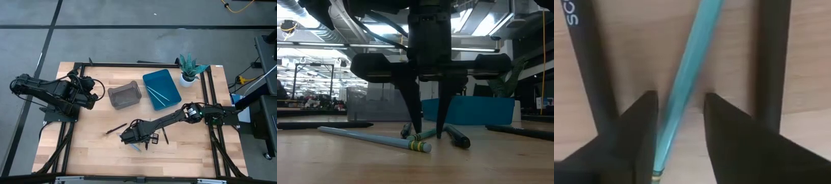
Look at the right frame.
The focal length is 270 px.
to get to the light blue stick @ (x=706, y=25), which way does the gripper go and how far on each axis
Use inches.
0.3 inches to the right, 1.3 inches up, 0.2 inches back

